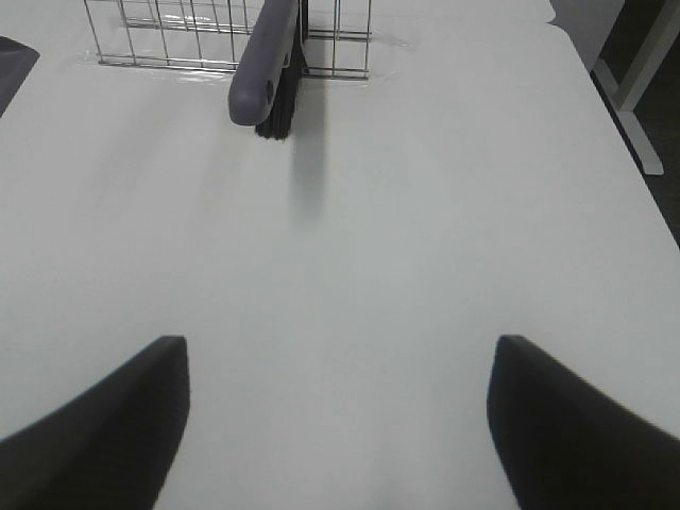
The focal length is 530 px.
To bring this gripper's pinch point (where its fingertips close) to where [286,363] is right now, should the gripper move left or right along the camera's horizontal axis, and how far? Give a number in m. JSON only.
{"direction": "left", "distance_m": 0.037}

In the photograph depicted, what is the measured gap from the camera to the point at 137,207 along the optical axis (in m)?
0.457

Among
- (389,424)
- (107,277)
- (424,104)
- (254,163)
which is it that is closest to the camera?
(389,424)

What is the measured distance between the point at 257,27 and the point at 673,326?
0.398 metres

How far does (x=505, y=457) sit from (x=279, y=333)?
283mm

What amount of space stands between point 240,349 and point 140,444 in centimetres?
28.7

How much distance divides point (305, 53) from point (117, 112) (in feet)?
0.719

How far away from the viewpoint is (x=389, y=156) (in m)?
0.513

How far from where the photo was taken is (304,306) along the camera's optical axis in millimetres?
399

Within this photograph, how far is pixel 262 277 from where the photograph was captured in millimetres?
415

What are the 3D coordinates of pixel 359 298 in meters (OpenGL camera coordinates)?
(0.015, -0.047, -0.406)

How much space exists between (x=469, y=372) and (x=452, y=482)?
75 mm

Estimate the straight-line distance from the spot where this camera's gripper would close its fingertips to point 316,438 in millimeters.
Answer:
237

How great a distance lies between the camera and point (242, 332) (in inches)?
15.08

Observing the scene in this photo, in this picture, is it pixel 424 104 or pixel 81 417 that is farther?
pixel 424 104

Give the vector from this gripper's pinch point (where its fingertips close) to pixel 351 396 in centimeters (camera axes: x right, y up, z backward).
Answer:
(0.7, -7.5, -23.5)

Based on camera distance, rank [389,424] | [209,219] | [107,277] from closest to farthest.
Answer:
[389,424] → [107,277] → [209,219]

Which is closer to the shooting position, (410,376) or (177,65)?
(410,376)

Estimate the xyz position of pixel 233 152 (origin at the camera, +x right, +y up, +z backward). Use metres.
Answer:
(-0.102, 0.080, -0.508)

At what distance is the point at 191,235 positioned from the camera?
0.440 metres

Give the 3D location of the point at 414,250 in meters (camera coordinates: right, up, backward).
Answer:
(0.062, -0.011, -0.439)

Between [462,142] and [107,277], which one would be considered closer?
[107,277]

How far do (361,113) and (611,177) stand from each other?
25.0cm

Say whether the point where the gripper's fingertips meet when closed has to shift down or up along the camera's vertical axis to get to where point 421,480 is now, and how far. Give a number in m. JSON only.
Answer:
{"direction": "down", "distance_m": 0.116}

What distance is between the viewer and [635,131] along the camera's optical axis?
138.9cm

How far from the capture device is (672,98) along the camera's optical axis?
70.49 inches

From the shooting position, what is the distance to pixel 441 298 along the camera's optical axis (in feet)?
1.343
